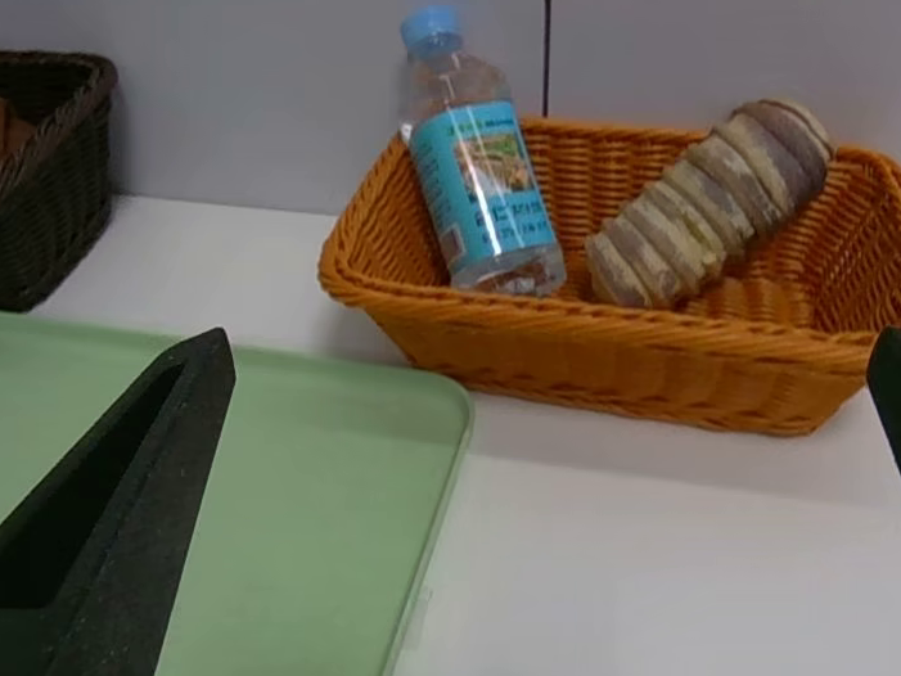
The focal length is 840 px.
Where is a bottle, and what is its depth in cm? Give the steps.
Position in the image: (460, 126)
Edges: (418, 173), (522, 139)
Size in the image = √((522 - 418)² + (173 - 139)²) = 109 px
True size ≈ 6.0 cm
Depth = focal length × true size / size in the image = 840 × 6.0 / 109 = 46.2 cm
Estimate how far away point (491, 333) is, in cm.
38.3
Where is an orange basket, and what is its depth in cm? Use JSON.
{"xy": [746, 361], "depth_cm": 37.0}
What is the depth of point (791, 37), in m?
0.456
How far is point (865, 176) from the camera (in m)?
0.467
